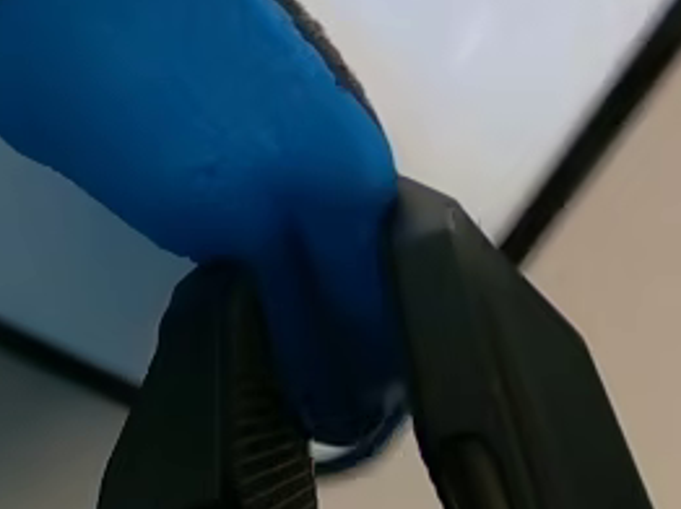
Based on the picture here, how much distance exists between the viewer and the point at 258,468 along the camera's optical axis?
0.104 meters

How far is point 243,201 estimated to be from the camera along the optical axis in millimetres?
124

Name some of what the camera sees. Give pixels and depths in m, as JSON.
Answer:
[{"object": "eraser", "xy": [165, 76], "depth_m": 0.122}]

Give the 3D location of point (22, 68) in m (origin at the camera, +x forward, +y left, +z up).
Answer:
(0.125, 0.040, 0.023)

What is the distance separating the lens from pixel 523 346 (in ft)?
0.319

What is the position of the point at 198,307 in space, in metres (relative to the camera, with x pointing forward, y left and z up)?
(0.118, 0.016, -0.006)

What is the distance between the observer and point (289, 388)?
4.99 inches

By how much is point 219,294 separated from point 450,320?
1.24 inches

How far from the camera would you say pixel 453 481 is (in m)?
0.088

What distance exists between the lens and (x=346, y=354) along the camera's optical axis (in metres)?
0.128

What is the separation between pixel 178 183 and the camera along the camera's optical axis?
125mm

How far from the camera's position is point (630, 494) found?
3.39 inches
